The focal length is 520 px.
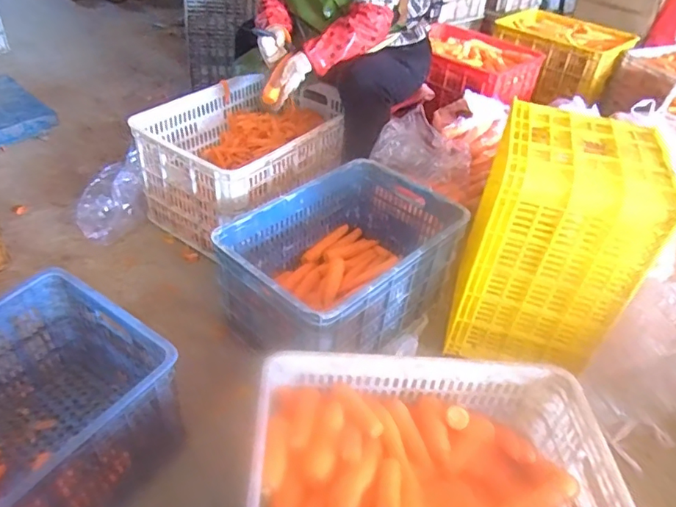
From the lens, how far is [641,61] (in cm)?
242.2

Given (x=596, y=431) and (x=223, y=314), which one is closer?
(x=596, y=431)

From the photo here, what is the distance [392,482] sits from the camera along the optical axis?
2.563ft

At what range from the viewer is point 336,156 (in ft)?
5.560

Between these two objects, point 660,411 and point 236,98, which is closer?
point 660,411

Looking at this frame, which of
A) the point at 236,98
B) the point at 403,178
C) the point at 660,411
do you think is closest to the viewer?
the point at 660,411

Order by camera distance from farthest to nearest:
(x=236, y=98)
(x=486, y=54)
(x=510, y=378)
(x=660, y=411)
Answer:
(x=486, y=54) → (x=236, y=98) → (x=660, y=411) → (x=510, y=378)

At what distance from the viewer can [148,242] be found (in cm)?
150.6

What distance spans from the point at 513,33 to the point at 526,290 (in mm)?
1954

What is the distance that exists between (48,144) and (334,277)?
4.201 feet

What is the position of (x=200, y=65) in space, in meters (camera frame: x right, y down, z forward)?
(-0.577, -0.792, 2.160)

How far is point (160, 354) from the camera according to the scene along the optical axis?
2.976ft

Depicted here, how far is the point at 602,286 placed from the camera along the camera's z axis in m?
1.068

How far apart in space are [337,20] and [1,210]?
121.2 cm

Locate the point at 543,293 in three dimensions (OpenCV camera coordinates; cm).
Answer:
(43.1, 8.4, 112.0)

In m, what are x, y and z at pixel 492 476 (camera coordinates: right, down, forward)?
(0.255, 0.369, 0.875)

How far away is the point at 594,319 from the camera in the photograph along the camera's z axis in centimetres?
111.9

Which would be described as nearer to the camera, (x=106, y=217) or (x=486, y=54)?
(x=106, y=217)

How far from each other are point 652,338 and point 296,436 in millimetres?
1010

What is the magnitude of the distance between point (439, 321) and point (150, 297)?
2.586ft

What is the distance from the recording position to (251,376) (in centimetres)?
116.0

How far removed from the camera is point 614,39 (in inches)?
98.57

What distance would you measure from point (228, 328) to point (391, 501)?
25.07 inches
